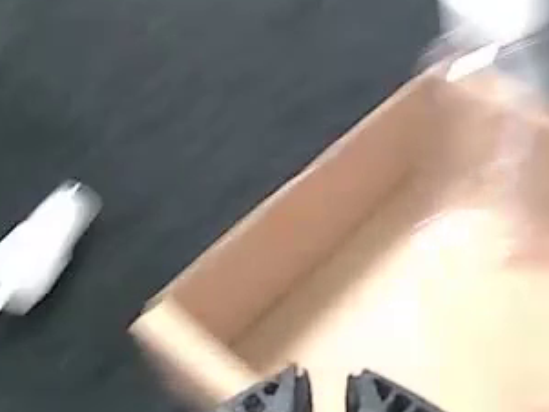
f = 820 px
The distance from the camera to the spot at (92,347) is 30cm.
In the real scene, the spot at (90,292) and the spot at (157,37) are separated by 12cm, point to point.
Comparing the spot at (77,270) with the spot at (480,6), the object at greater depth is the spot at (77,270).
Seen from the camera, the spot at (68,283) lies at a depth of 31cm.
